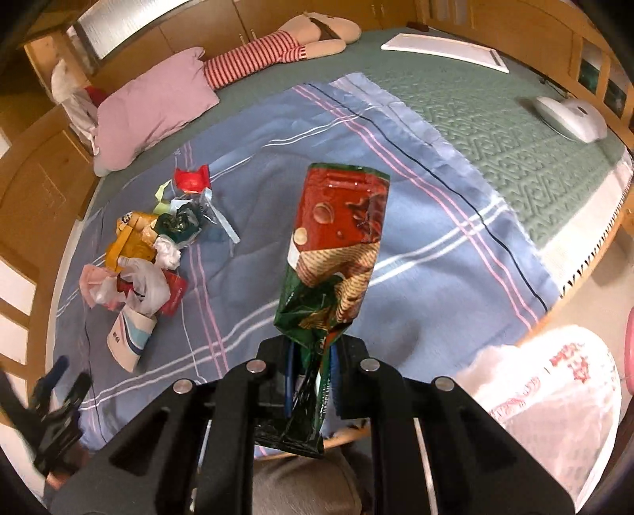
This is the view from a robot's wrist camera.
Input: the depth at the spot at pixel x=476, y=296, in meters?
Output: approx. 0.208 m
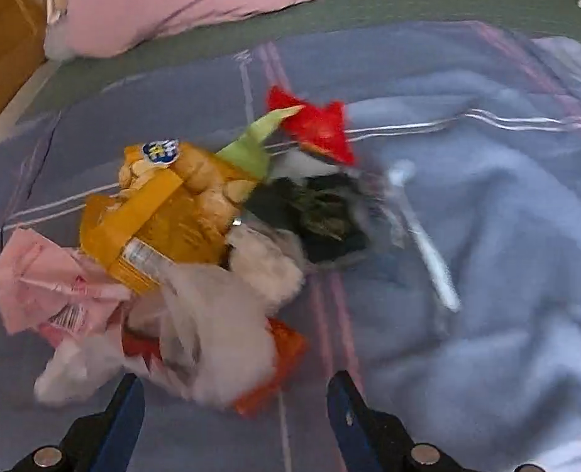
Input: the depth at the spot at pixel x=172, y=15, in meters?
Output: approx. 0.606 m
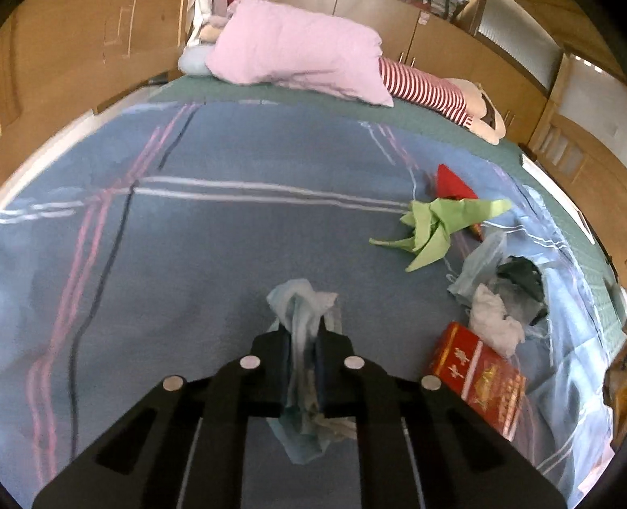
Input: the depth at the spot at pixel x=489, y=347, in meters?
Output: approx. 0.132 m
